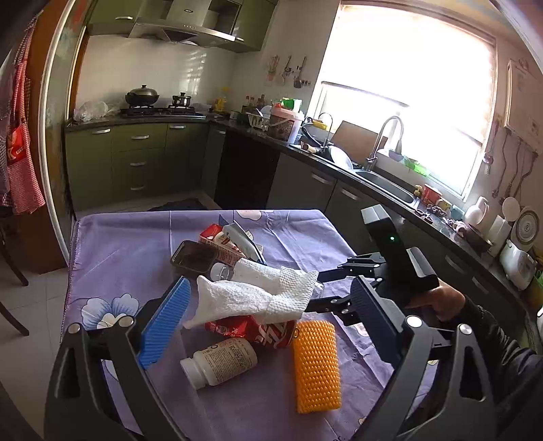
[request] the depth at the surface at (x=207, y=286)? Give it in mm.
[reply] 236 mm.
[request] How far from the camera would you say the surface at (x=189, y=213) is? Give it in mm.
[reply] 438 mm.
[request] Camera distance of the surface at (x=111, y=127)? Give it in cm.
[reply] 107.0 cm.
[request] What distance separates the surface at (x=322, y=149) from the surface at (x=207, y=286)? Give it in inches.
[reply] 45.2 in.
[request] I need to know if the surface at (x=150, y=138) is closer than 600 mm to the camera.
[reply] No.
